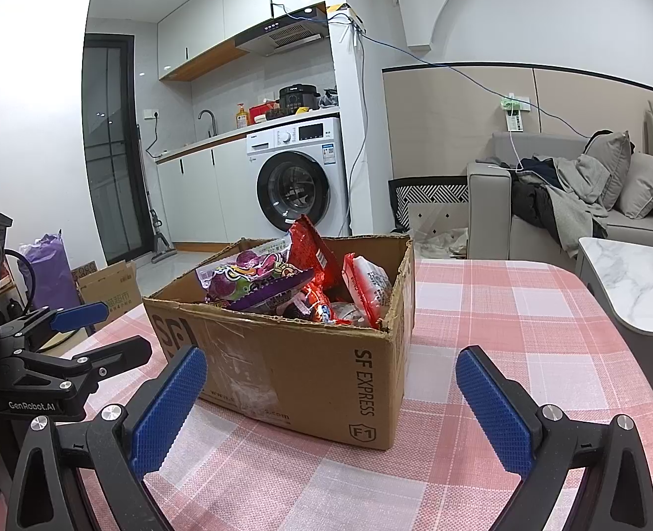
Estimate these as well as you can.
Prompt: Which has the lower depth value, the pink checked tablecloth at x=515, y=332 or pixel x=583, y=279? Don't guess: give 'skip' if it isn't shown.
Response: The pink checked tablecloth at x=515, y=332.

Prompt: At which pixel can you see a brown cardboard box, and how far away, in millimetres? Don't guess: give 'skip' if it isn't shown.
Response: x=307, y=367, 174 millimeters

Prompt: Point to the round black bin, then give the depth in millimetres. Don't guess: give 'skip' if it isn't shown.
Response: skip

Prompt: Locate a white-and-red packet with one point. Don't guess: give 'skip' if it isn't shown.
Response: x=367, y=285

Prompt: What's the depth of the purple candy bag at x=252, y=280 in this frame in millimetres? Don't guess: give 'skip' if it isn't shown.
Response: ~218 millimeters.

Prompt: Let me know the depth of pixel x=370, y=146. I need it in millimetres.
Response: ~1896 millimeters.

